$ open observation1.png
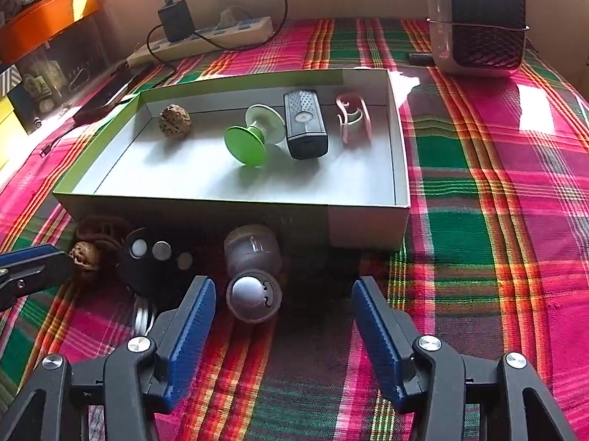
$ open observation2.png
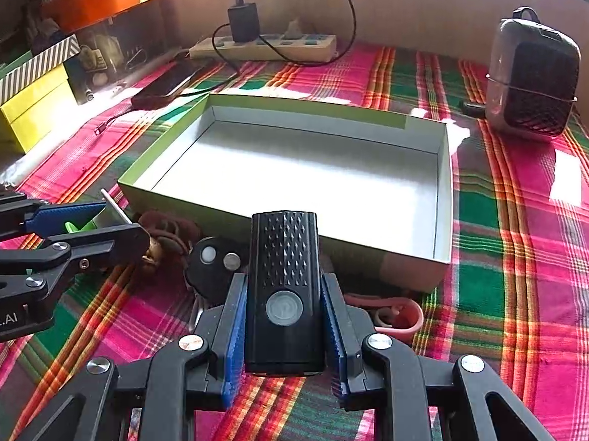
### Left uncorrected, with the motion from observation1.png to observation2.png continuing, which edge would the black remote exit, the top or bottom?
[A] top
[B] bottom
B

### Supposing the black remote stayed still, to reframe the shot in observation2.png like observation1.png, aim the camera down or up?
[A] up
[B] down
B

